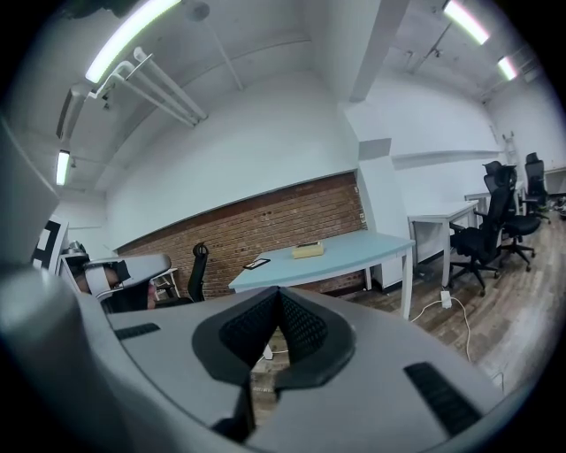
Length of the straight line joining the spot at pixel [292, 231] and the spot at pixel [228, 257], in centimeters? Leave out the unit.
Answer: 87.6
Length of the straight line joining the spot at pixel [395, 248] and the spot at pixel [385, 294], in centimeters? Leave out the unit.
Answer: 97.3
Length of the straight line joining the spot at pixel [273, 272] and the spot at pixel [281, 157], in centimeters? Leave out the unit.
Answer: 116.4
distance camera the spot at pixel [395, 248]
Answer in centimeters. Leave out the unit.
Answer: 63.4
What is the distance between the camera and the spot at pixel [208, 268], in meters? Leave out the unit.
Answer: 1.679
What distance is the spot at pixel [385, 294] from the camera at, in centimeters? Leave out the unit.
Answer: 116.5
